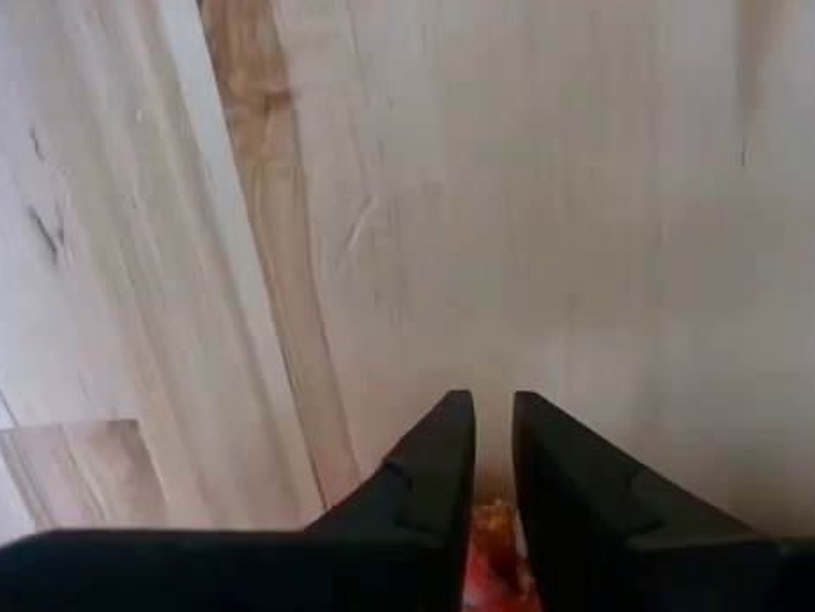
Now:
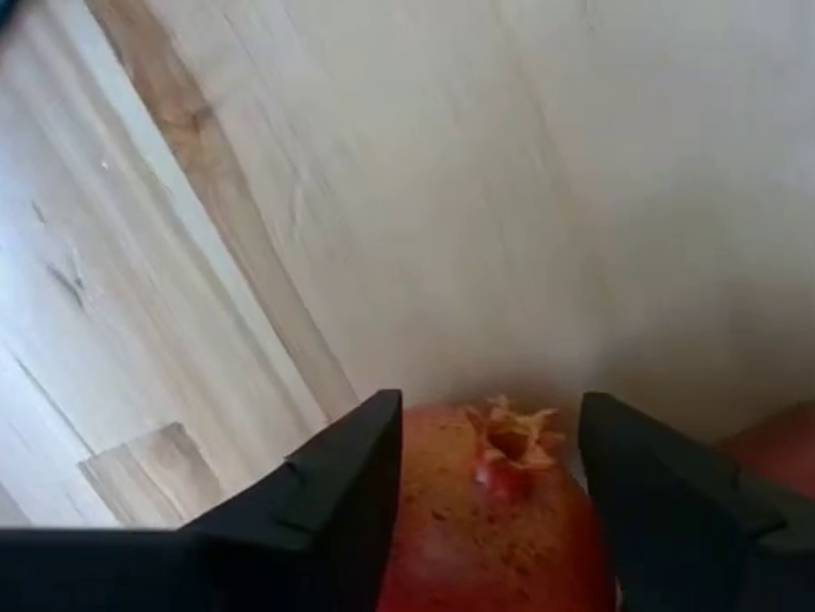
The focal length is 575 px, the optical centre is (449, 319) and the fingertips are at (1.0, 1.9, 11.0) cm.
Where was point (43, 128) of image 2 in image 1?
[73, 45]
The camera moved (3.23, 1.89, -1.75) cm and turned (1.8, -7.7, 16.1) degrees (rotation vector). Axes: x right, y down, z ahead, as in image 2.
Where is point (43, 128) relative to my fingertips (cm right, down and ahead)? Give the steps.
Same point in image 1: (73, 45)
Lens distortion: small
Without the rotation = (73, 45) rotated by (-1.8, 7.7, -16.1) degrees = (126, 181)
Shift in x = 126 - 43 = 83 px
Pixels from centre = 126 - 449 = -323 px
Depth = (focal length * move right - pixels from centre * move ahead) / shift = (575 * 3.23 - (-323) * (-1.75)) / 83 = (1857.25 - 565.25) / 83 = 1292 / 83 = 15.6 cm
Right of the camera: about -11.2 cm
Down from the camera: about -5.3 cm
Offset = (right, down, depth) - fingertips = (-11.2, -5.3, 15.6) - (1.0, 1.9, 11.0) = (-12.2, -7.2, 4.6) cm
Would closing now pinch that exact spot? no
